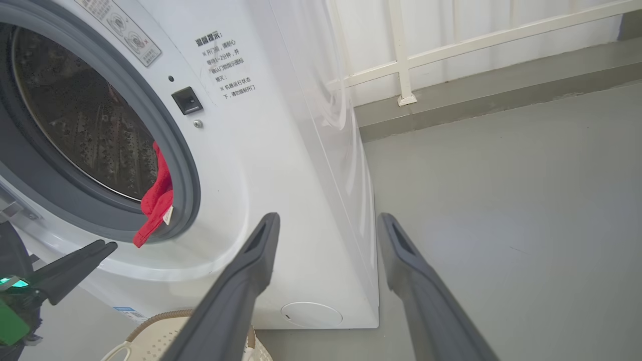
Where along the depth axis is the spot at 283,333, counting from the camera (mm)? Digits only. 448
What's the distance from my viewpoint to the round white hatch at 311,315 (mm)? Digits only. 386
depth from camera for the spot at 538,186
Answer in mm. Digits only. 510
